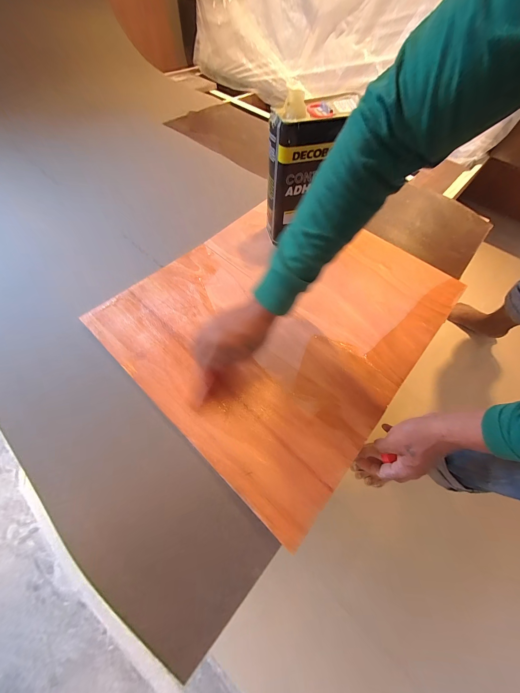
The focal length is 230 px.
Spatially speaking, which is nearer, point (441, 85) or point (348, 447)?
point (441, 85)

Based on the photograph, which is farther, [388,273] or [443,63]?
[388,273]

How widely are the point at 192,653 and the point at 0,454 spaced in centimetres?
68.6

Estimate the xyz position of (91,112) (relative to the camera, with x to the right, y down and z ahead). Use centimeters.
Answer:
(-68.9, -95.7, 95.8)

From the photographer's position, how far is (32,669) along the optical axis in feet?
1.464

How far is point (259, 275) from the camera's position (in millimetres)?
553

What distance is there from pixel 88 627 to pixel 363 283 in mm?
940

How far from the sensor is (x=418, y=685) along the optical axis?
29.74 inches

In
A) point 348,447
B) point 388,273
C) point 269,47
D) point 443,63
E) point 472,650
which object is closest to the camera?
point 443,63

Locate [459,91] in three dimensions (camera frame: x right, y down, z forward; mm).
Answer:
(152, -195, 178)

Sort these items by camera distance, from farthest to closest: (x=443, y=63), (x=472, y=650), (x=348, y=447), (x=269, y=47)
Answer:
(x=269, y=47) > (x=472, y=650) > (x=348, y=447) > (x=443, y=63)

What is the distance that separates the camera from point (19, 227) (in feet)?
2.423

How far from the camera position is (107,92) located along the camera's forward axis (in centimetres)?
96.5

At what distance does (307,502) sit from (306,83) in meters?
1.537

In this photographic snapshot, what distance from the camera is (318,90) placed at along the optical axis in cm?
102.0

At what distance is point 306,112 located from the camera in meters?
0.403

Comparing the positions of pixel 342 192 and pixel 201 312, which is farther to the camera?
pixel 201 312

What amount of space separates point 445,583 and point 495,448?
1.071m

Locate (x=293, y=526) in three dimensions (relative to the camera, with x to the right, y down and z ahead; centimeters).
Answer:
(4.7, 25.1, 32.6)

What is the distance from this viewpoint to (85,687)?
0.441 m

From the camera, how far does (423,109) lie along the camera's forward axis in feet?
0.651

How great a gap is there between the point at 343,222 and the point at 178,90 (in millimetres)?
1393

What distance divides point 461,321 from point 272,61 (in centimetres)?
141.8
